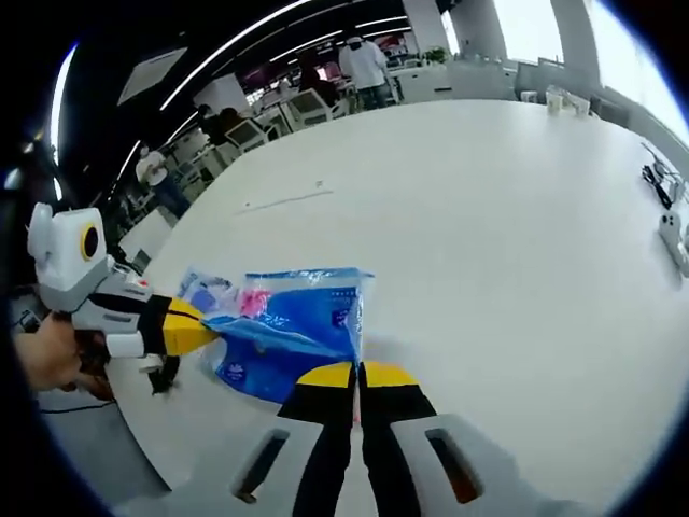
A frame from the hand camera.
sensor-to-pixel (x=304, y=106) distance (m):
2.133
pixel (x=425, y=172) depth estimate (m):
0.352
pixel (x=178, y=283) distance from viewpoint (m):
0.395
